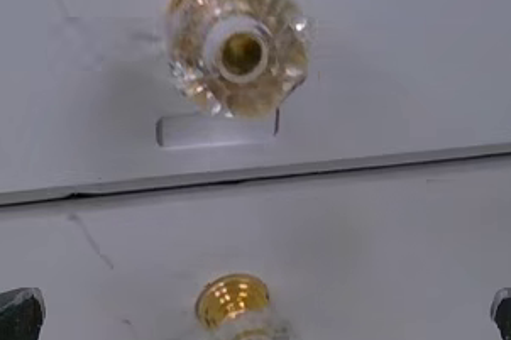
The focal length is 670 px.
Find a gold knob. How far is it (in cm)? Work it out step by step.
Location: (237, 31)
Opposite edges: (168, 35), (306, 46)
Span in pixels = sqrt((306 - 168)^2 + (46 - 35)^2) = 138 px
Actual span ≈ 2.0 cm
Depth = focal length * actual span / span in pixels = 670 * 2.0 / 138 = 9.7 cm
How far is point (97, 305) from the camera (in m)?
0.124
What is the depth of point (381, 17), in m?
0.103
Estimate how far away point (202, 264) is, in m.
0.124
